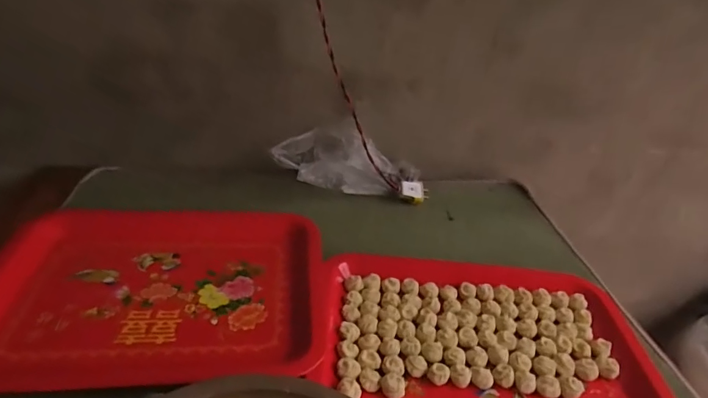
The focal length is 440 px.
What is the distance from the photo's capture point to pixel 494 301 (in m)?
0.55

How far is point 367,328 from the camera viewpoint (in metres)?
0.50

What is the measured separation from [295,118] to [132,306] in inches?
16.15

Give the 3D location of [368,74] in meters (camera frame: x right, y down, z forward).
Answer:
(0.024, -0.203, 0.724)

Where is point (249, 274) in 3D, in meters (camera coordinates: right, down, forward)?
(-0.132, 0.096, 0.559)

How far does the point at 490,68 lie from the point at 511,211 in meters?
0.24

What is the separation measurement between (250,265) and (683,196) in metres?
0.92

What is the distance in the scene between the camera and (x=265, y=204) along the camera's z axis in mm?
695

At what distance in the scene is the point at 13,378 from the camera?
40.6 centimetres

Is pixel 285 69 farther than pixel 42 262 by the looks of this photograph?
Yes

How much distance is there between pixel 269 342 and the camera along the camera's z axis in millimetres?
471

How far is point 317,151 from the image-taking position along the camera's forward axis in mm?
756

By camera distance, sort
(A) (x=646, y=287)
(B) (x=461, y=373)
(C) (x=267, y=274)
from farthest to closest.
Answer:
(A) (x=646, y=287) → (C) (x=267, y=274) → (B) (x=461, y=373)

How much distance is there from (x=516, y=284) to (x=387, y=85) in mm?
375

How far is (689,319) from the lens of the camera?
1103mm

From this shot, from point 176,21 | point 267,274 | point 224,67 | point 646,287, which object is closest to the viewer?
point 267,274

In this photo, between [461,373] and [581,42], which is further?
[581,42]

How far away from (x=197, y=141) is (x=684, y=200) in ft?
3.27

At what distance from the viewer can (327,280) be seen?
547 millimetres

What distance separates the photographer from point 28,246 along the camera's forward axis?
0.52 meters

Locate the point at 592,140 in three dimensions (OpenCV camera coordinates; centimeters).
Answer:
(44.8, -11.1, 83.1)

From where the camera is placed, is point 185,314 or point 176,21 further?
point 176,21

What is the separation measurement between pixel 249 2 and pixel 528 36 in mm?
443
